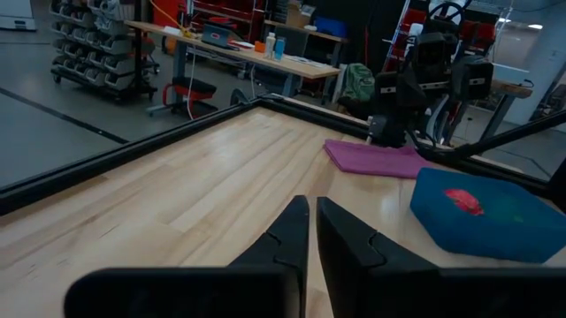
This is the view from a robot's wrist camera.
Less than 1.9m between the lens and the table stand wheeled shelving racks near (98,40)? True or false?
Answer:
False
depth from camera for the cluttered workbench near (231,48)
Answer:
About 2.33m from the camera.
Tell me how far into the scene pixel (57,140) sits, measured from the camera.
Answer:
Close to 2.06m.
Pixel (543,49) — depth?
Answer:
Depth: 4.51m.
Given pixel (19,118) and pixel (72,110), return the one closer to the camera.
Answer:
Pixel (19,118) is closer to the camera.
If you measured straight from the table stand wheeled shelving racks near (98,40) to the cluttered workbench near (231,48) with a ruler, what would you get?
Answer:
Estimated: 1.64m.
